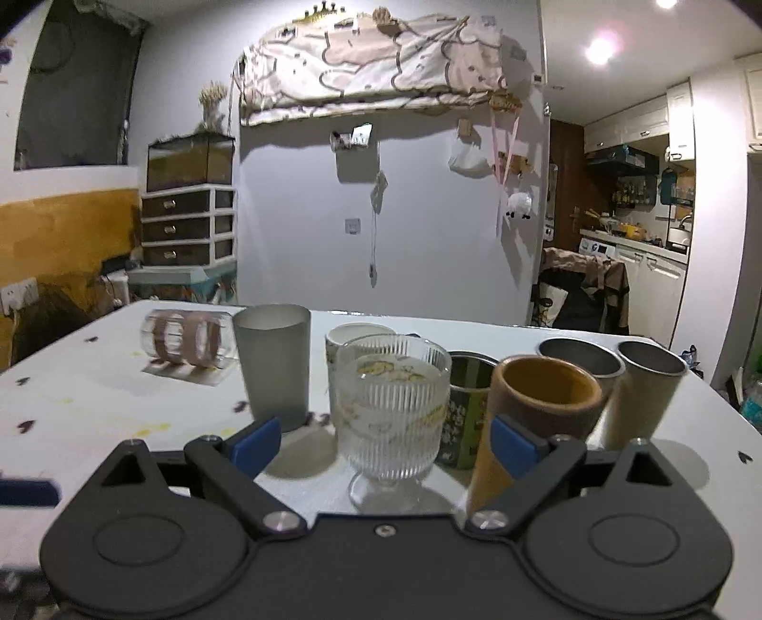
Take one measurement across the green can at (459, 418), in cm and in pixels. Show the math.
Real span ≈ 10.7 cm
Endpoints: (449, 466), (475, 353)
Apparent span = √((475 − 449)² + (466 − 353)²) = 116 px
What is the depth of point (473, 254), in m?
1.201
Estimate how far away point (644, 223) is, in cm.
237.2
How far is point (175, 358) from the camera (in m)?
0.422
